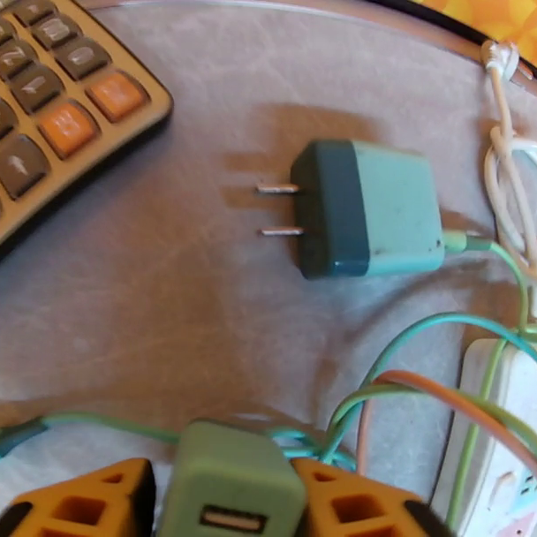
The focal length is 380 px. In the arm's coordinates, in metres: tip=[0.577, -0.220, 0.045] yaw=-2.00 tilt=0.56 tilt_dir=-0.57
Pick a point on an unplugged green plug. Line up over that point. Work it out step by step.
Unplugged green plug: pixel (236, 465)
Going straight down, the gripper lands at: (222, 466)
Error right in the image ≈ 0.000 m
Error up in the image ≈ 0.013 m
Image right, in the arm's axes = (cos(yaw), sin(yaw)) = (cos(-2.00), sin(-2.00)) = (-0.416, -0.909)
Image up, in the arm's axes = (-sin(yaw), cos(yaw)) = (0.909, -0.416)
Move = error right * image right + error up * image up = 0.000 * (-0.416, -0.909) + 0.013 * (0.909, -0.416) = (0.012, -0.005) m
New position = tip + move = (0.577, -0.220) + (0.012, -0.005) = (0.589, -0.225) m
Distance to move = sqrt(0.012^2 + (-0.005)^2) = 0.013 m
Already lined up (within 0.02 m)? 0.013 < 0.02, so yes
